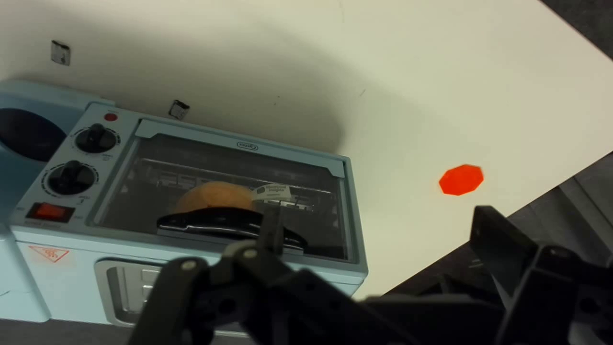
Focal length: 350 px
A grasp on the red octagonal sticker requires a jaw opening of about 2.5 in.
